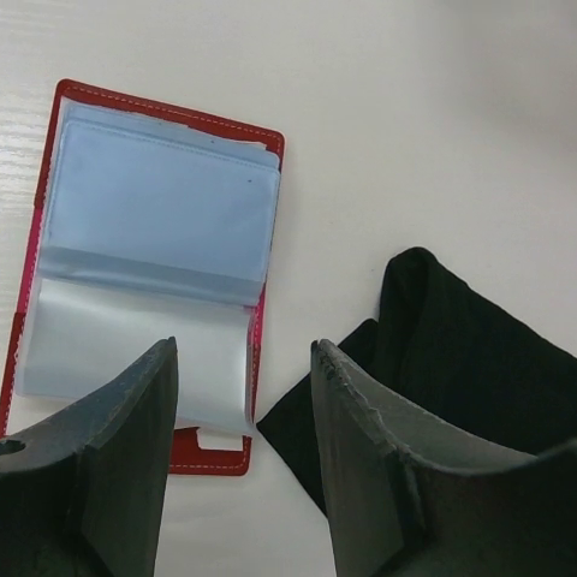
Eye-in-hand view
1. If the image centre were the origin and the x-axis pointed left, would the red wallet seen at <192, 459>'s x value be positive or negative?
positive
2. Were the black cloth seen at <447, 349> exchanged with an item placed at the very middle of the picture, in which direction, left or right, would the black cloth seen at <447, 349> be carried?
left
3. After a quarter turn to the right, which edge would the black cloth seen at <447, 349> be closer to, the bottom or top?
bottom
